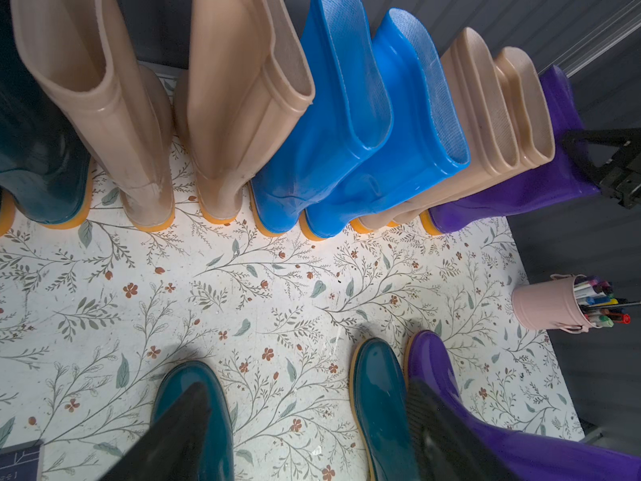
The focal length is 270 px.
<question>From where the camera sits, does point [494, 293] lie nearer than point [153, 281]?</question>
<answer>No.</answer>
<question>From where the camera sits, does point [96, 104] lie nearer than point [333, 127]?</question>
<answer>Yes.</answer>
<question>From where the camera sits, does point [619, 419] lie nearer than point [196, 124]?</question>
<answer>No.</answer>
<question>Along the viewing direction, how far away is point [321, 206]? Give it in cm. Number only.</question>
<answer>39.4</answer>
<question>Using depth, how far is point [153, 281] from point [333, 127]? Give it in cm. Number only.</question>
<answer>29.5</answer>
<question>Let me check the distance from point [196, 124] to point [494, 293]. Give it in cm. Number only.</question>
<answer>64.9</answer>
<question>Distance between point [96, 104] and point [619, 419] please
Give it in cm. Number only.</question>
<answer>96.3</answer>
